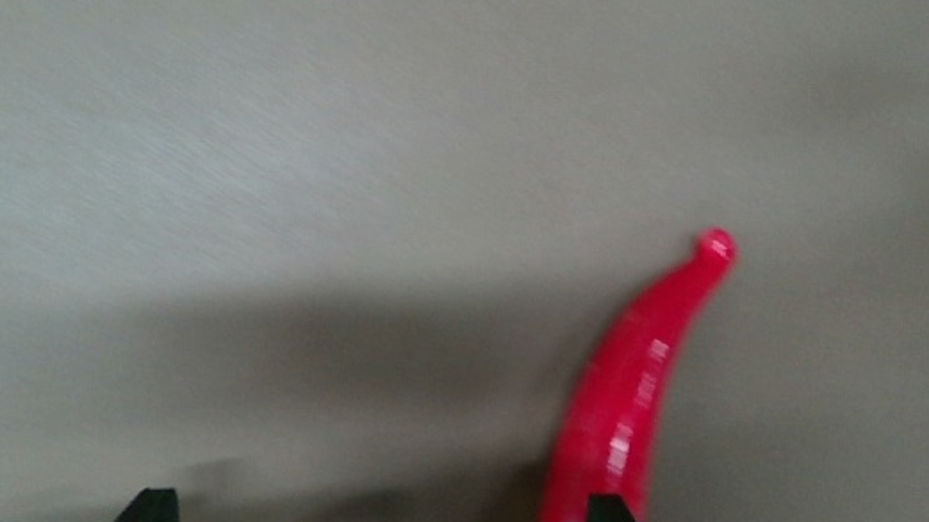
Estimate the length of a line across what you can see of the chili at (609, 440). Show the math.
Actual span ≈ 2.3 cm
Edge pixels: (562, 425), (650, 454)
Apparent span = √((650 - 562)² + (454 - 425)²) = 93 px
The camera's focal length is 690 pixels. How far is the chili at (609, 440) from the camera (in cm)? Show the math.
Depth = focal length × actual span / apparent span = 690 × 2.3 / 93 = 17.1 cm
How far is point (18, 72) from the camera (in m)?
0.168
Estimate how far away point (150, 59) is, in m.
0.174
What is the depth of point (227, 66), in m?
0.178
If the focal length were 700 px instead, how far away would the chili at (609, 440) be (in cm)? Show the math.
Depth = focal length × actual span / apparent span = 700 × 2.3 / 93 = 17.3 cm
